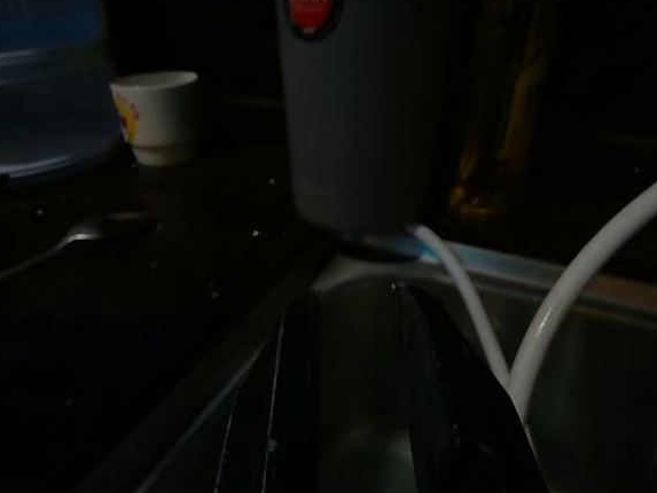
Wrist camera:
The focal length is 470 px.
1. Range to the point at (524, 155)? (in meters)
Somewhere near 0.337m.
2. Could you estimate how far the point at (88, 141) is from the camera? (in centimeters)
It's roughly 47.3cm from the lens.
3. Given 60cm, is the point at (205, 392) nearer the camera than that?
yes
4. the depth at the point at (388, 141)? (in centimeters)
That's 30.9cm.
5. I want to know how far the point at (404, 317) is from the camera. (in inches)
I'd say 3.8in.
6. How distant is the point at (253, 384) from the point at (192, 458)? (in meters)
Straight line: 0.187m.
